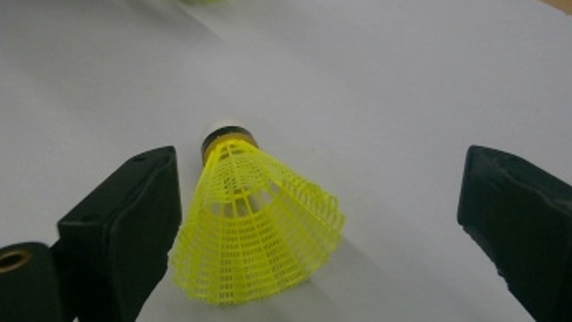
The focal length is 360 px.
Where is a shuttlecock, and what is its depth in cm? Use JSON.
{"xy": [261, 236], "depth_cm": 16.3}
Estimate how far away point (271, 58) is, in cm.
24.5
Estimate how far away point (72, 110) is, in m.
0.196
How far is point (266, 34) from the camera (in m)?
0.262
